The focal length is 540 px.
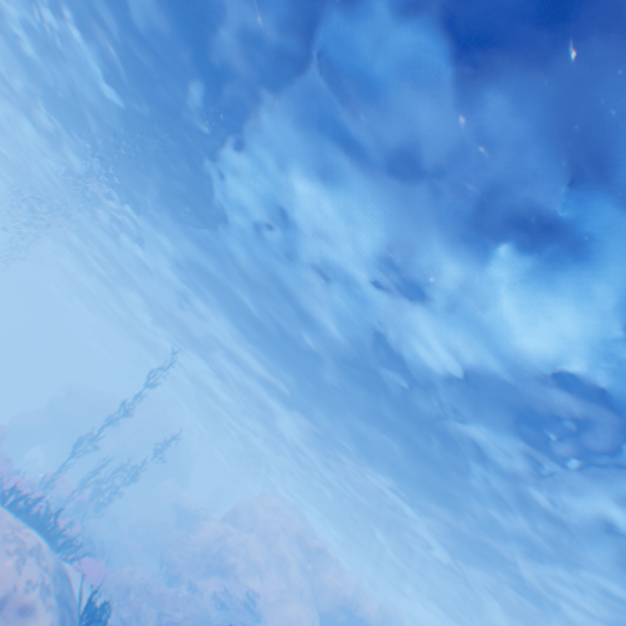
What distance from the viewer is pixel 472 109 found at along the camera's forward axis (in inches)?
347

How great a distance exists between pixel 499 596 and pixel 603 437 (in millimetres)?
18705

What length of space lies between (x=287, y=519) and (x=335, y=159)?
964 inches

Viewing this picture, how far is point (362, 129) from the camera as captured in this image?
1089 centimetres

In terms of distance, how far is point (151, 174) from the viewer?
19957 millimetres

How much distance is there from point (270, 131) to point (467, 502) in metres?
16.6

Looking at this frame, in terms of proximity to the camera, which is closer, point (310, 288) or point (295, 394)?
point (310, 288)

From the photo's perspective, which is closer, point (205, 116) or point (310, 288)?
point (205, 116)

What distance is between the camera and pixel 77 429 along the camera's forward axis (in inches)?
1590

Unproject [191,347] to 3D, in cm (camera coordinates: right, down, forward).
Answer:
(-792, 205, 3548)

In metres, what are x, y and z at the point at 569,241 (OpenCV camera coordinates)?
(4.63, -1.32, 9.52)

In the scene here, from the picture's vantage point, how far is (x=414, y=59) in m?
8.84

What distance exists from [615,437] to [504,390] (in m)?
2.70

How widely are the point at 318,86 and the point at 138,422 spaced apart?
37.3 meters

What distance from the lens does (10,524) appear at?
10.9 meters

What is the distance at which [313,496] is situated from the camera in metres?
42.6

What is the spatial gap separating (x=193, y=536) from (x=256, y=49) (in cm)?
2237

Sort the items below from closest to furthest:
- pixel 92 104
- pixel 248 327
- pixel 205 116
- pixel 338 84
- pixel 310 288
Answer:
pixel 338 84, pixel 205 116, pixel 310 288, pixel 92 104, pixel 248 327

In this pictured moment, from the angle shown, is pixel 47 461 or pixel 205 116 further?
pixel 47 461

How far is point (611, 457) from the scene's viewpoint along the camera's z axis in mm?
13433

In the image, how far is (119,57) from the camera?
15.3 m

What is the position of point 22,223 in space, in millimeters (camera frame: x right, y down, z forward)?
(-25191, -7969, 46039)

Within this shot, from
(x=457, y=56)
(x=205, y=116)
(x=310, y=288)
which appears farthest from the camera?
(x=310, y=288)
